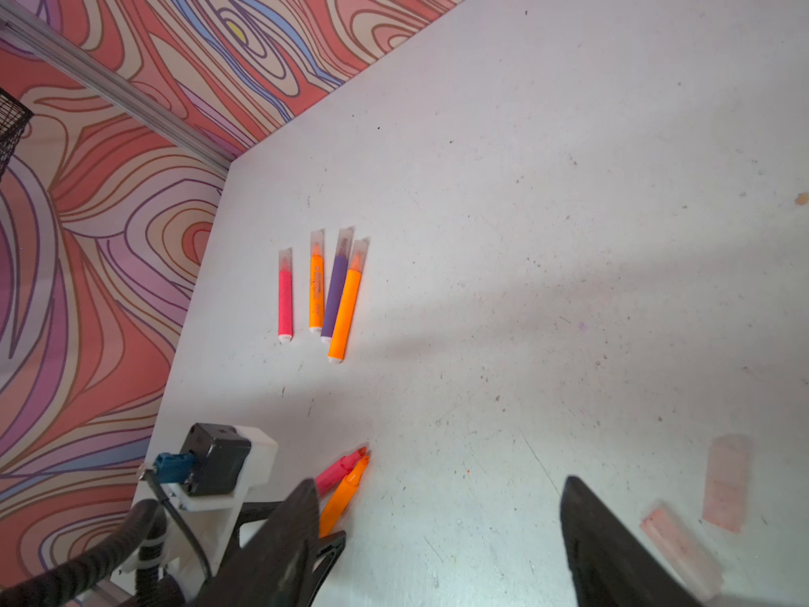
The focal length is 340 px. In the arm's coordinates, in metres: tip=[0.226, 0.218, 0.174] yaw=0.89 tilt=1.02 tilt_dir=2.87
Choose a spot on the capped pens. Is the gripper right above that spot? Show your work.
Capped pens: at (335, 294)
Going straight down, the gripper lands at: (568, 477)
Offset right in the image ≈ -0.223 m
Offset up in the image ≈ 0.176 m
Image right, in the arm's axes = (cos(yaw), sin(yaw)) = (cos(0.89), sin(0.89)) = (0.629, 0.777)
Image up, in the arm's axes = (-sin(yaw), cos(yaw)) = (-0.777, 0.629)
Move = offset right * image right + offset up * image up = -0.223 * (0.629, 0.777) + 0.176 * (-0.777, 0.629) = (-0.277, -0.063) m
New position = tip + move = (0.226, 0.218) + (-0.277, -0.063) = (-0.051, 0.155) m
Length of the move = sqrt((-0.277)^2 + (-0.063)^2) = 0.284 m
Lined up (within 0.02 m)? 0.284 >= 0.02, so no
